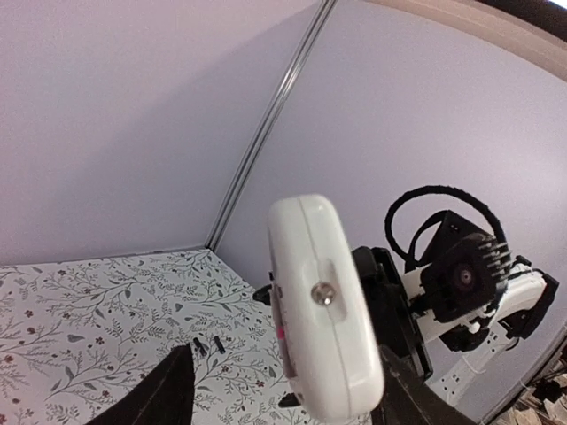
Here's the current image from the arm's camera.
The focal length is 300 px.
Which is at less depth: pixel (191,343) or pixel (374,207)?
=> Pixel (191,343)
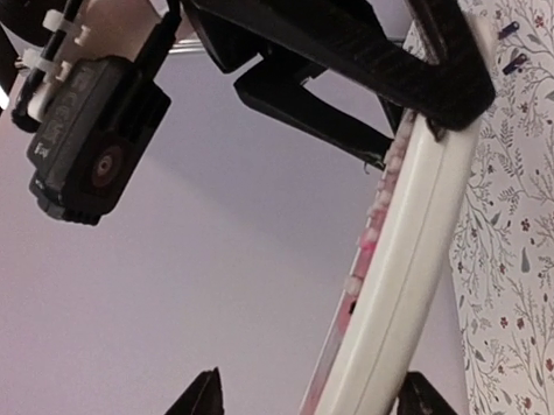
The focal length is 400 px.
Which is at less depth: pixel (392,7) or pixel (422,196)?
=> Pixel (422,196)
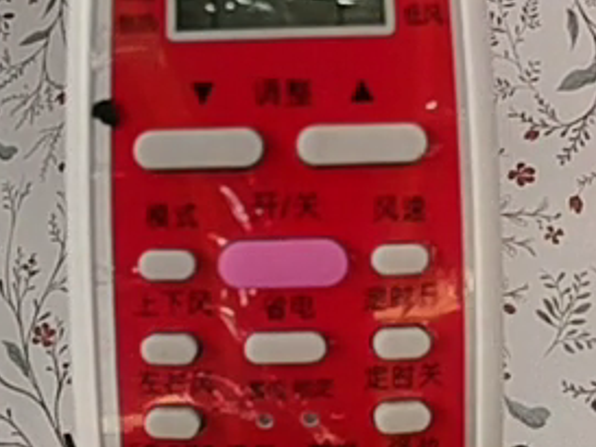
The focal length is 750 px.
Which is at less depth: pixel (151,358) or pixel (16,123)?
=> Pixel (151,358)
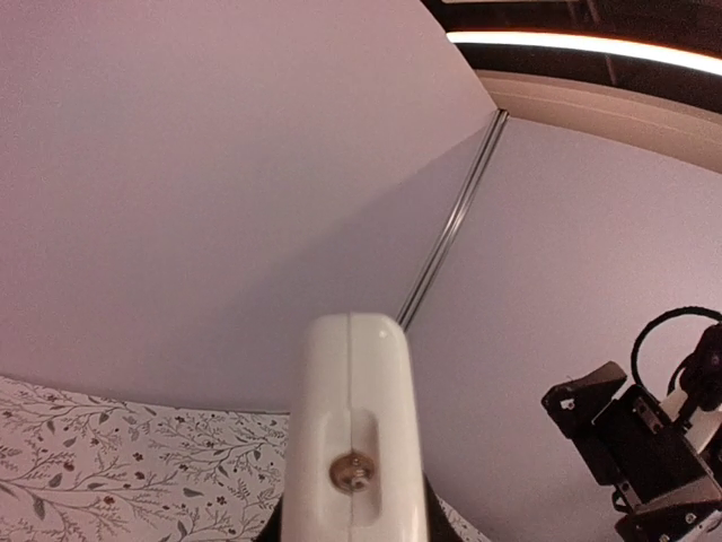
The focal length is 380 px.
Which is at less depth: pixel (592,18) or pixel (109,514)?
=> Pixel (109,514)
